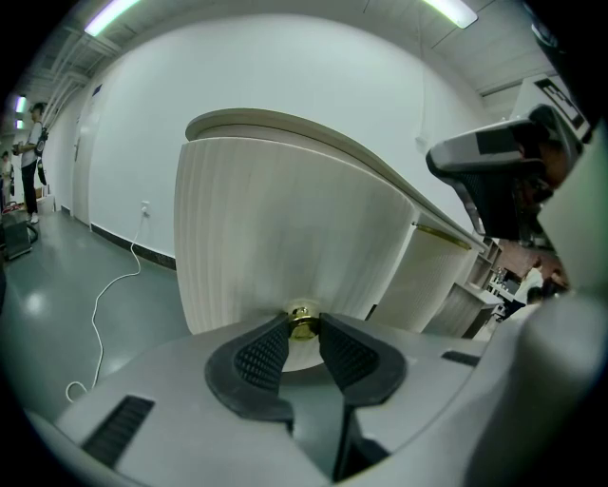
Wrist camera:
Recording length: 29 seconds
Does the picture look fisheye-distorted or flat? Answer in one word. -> Fisheye
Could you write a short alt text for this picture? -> A black two-fingered gripper closes around a gold-coloured knob on a pale cabinet.
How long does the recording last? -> The recording lasts 29 seconds.
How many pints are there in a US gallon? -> There are 8 US pints in a US gallon.
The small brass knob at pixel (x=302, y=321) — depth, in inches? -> 4.0 inches
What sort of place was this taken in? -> It looks like an indoor workspace with white walls, a grey-green floor and bright ceiling lights.
